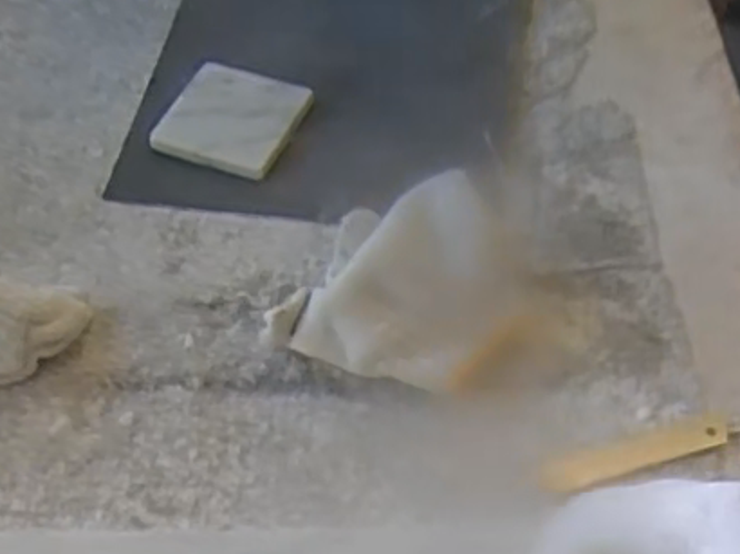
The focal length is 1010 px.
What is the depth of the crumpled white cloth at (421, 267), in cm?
51.4
